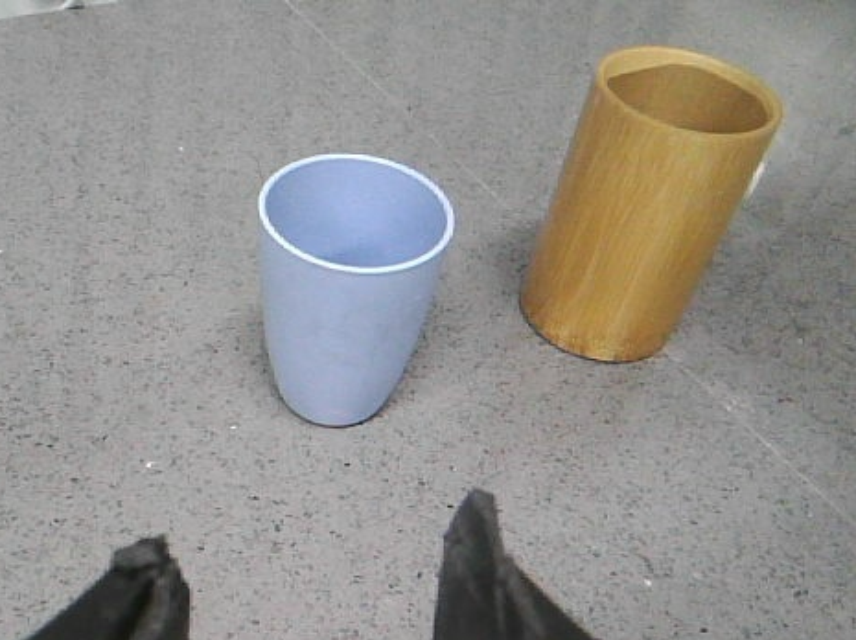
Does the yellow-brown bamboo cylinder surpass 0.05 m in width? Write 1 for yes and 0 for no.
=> 1
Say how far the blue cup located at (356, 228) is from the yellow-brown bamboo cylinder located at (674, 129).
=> 0.139 m
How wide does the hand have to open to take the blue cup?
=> 0.070 m
